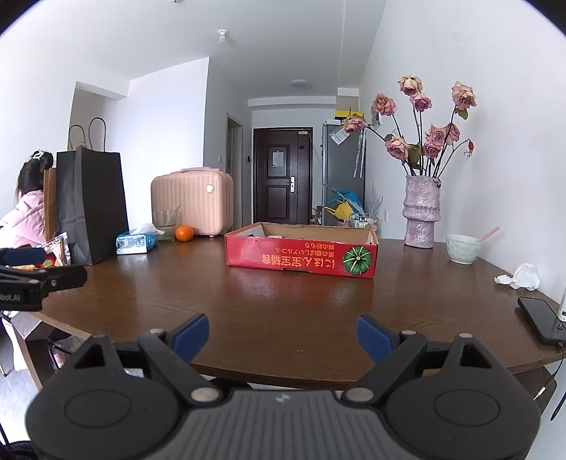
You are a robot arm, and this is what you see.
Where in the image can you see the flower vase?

(420, 216)

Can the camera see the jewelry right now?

no

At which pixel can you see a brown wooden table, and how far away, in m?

(283, 301), 0.412 metres

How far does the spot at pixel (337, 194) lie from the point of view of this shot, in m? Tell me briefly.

Looks like 3.106 metres.

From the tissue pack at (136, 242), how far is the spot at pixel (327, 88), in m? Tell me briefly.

~4.329 metres

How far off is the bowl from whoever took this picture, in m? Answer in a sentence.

The camera is 0.593 metres from the bowl.

